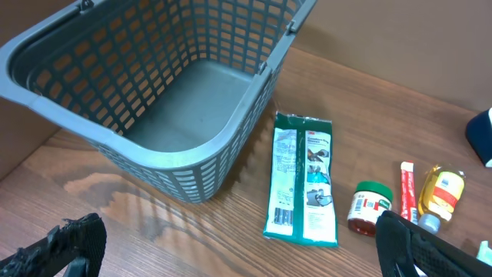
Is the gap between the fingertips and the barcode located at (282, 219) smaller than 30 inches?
Yes.

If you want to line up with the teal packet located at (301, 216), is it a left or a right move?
Measured against the claw, the teal packet lies right.

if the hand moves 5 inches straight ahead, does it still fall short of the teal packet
Yes.

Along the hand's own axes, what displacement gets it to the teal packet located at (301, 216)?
The gripper should go 4.1 inches to the right, 10.5 inches down and 11.4 inches forward.

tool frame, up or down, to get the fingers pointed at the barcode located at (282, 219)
In the gripper frame, the vertical direction toward the barcode located at (282, 219) is down.

